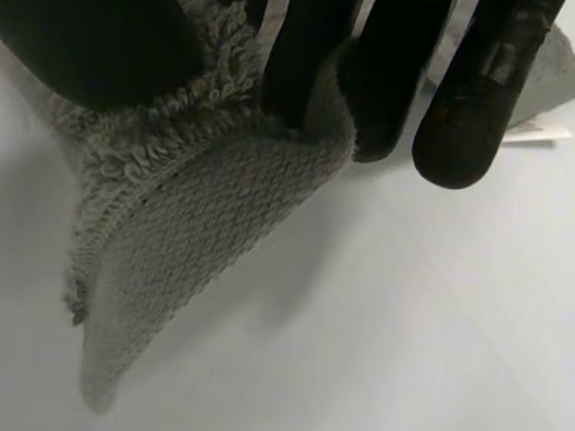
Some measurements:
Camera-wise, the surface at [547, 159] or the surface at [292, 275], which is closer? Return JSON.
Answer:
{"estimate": "surface at [292, 275]"}
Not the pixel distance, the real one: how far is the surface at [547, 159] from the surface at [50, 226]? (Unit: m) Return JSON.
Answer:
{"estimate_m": 0.234}
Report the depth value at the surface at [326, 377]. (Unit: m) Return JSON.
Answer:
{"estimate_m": 0.191}
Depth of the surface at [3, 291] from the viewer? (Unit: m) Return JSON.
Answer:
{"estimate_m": 0.156}
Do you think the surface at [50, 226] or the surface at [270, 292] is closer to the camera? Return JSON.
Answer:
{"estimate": "surface at [50, 226]"}
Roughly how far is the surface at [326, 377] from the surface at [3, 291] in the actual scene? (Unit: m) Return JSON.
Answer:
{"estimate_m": 0.098}
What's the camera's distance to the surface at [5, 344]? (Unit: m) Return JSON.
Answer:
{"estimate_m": 0.151}
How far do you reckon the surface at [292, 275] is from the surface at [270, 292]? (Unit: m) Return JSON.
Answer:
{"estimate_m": 0.011}
